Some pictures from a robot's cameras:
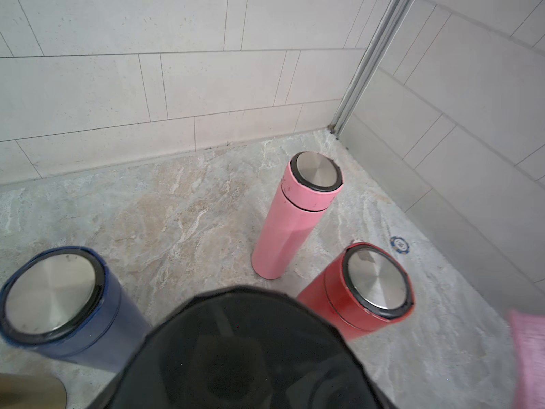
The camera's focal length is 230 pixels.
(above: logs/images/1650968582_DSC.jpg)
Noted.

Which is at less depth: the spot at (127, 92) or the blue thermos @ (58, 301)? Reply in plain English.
It looks like the blue thermos @ (58, 301) is nearer.
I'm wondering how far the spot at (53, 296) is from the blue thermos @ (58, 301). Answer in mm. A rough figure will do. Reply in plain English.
Looks like 5 mm.
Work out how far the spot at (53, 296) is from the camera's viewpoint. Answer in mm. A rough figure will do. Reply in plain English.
The camera is 123 mm from the spot at (53, 296).
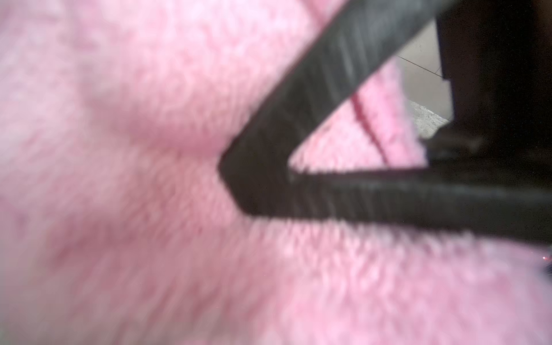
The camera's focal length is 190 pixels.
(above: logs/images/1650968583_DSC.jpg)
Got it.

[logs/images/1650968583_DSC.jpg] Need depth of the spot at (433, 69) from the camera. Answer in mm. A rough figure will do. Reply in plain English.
Close to 479 mm.
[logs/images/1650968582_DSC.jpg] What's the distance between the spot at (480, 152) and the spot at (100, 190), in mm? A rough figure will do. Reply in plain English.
My estimate is 752 mm.
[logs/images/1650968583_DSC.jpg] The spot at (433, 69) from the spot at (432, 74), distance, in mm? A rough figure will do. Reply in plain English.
11 mm or so.
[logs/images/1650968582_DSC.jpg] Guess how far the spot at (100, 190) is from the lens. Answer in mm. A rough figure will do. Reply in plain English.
About 413 mm.
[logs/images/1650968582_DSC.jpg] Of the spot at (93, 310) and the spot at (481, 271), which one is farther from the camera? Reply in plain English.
Farther: the spot at (481, 271)
